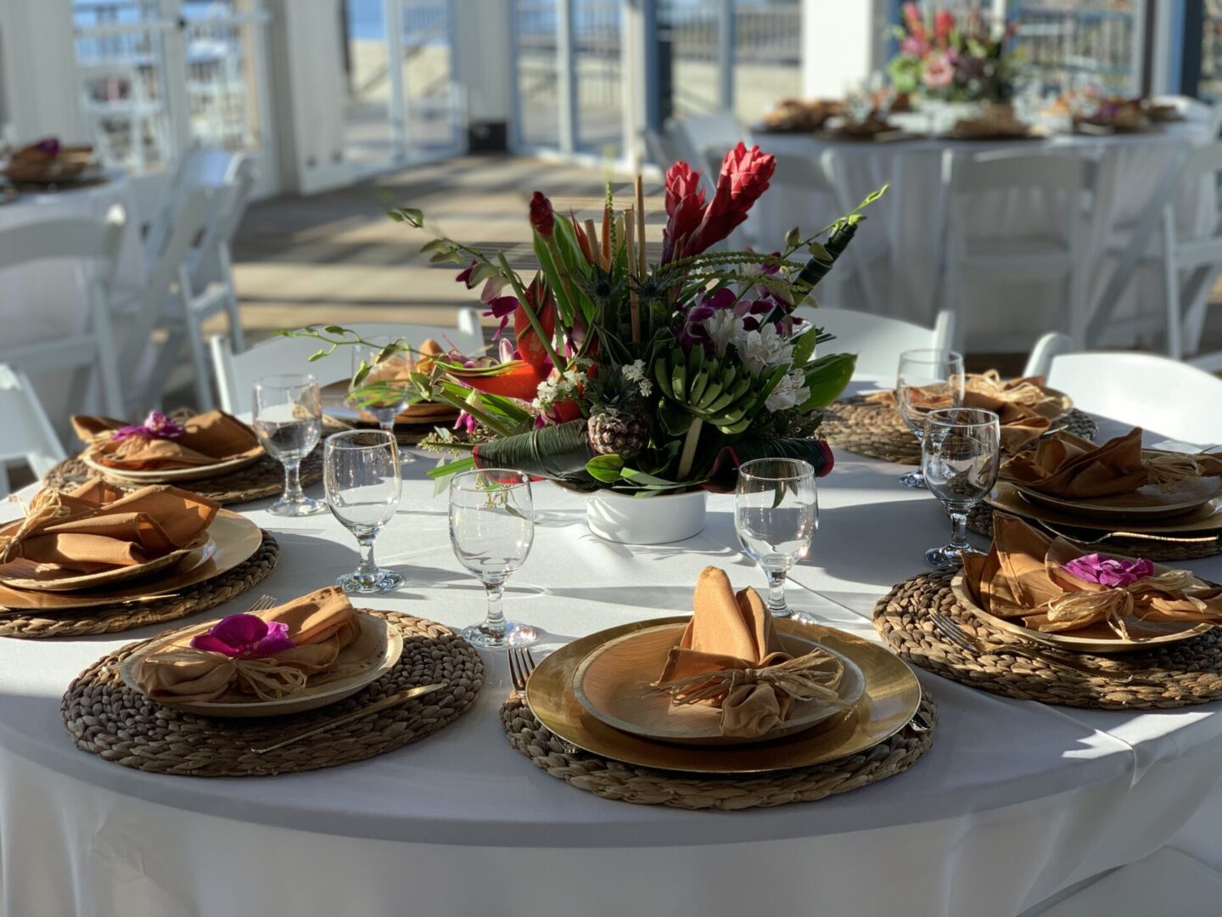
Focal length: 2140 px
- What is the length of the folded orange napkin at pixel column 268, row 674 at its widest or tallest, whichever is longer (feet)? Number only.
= 0.7
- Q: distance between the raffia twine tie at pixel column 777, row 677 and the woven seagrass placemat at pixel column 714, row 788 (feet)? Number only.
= 0.4
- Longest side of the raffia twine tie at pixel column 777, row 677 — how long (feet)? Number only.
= 0.5
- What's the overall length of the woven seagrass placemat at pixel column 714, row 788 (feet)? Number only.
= 1.1
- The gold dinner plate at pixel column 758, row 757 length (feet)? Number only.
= 1.1
